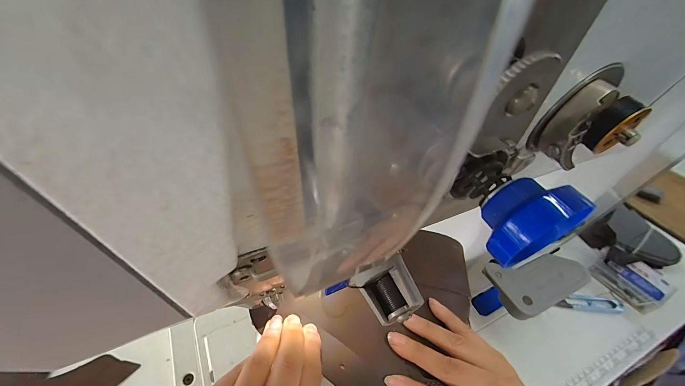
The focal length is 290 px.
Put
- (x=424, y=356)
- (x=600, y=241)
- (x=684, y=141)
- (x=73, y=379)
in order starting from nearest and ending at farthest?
(x=424, y=356) < (x=684, y=141) < (x=73, y=379) < (x=600, y=241)

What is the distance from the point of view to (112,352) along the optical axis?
37.0 centimetres

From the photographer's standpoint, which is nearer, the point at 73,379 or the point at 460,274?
the point at 460,274

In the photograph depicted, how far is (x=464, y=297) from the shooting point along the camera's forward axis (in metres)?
0.286

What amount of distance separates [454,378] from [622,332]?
14.22 inches

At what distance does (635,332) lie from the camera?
394 millimetres

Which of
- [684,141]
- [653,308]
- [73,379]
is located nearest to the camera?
[684,141]

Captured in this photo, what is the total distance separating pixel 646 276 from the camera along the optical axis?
1.379 ft

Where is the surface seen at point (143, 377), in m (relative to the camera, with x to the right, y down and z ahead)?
(-0.242, 0.223, 0.355)

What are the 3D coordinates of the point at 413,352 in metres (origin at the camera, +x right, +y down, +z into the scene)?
(0.052, 0.118, 0.216)

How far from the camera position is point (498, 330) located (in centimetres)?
40.9

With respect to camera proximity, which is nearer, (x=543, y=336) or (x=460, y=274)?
(x=460, y=274)

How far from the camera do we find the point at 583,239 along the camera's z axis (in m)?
0.508

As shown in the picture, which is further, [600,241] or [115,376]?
[600,241]

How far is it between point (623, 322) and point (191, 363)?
0.575 m

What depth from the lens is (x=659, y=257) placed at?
46.1 cm

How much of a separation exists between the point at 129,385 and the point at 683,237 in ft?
2.838

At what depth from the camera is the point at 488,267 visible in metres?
0.354

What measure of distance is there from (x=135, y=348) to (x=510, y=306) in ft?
1.523

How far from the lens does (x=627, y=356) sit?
37.8 centimetres

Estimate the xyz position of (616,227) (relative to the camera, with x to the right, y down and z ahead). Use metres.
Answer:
(0.449, 0.056, 0.480)

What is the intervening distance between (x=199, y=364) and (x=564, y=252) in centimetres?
56.8

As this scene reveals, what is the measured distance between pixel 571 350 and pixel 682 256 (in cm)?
29.1
